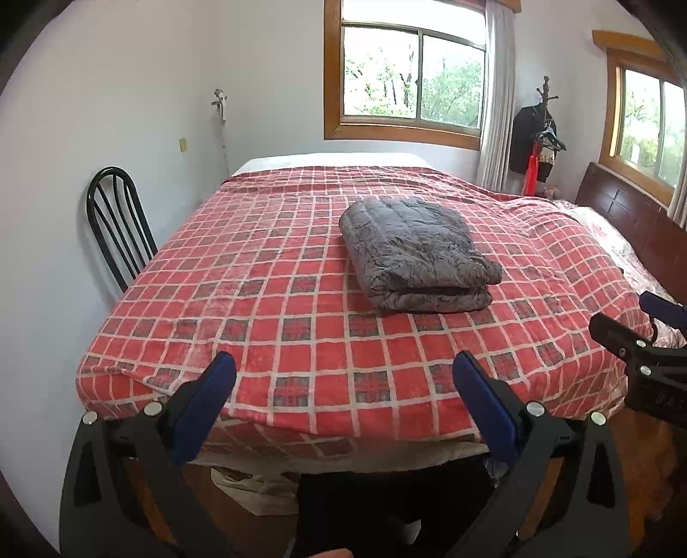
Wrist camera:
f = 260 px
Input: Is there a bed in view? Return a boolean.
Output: true
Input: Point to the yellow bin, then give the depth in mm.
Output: This image doesn't seem to have a yellow bin in it.
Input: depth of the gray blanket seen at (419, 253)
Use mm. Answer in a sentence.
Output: The camera sees the gray blanket seen at (419, 253) at a depth of 347 millimetres.
